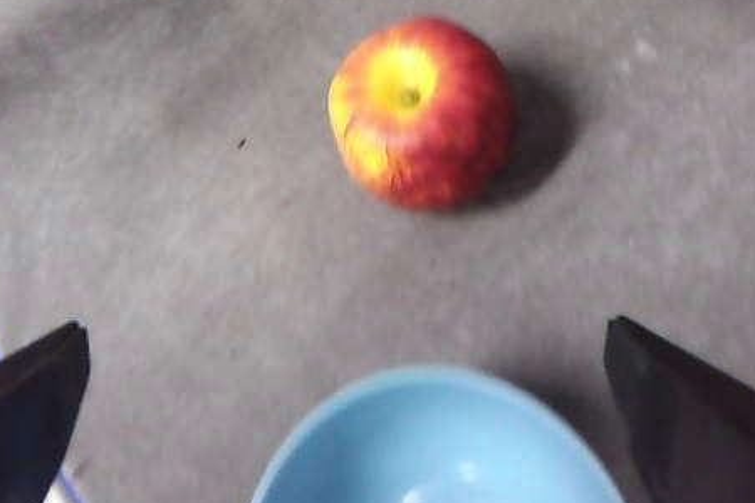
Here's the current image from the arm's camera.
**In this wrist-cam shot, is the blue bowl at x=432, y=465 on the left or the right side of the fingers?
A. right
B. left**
A. right

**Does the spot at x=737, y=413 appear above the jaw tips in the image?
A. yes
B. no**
B. no

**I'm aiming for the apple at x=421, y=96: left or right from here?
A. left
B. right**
B. right

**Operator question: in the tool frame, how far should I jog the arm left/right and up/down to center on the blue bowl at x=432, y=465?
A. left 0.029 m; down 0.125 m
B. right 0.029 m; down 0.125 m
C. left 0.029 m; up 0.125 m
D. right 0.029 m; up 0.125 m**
B. right 0.029 m; down 0.125 m

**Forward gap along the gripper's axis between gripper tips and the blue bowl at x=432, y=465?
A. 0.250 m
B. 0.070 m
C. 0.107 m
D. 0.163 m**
C. 0.107 m

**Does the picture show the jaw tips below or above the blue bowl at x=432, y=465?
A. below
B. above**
B. above

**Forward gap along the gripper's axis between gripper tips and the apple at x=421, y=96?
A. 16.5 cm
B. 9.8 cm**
A. 16.5 cm

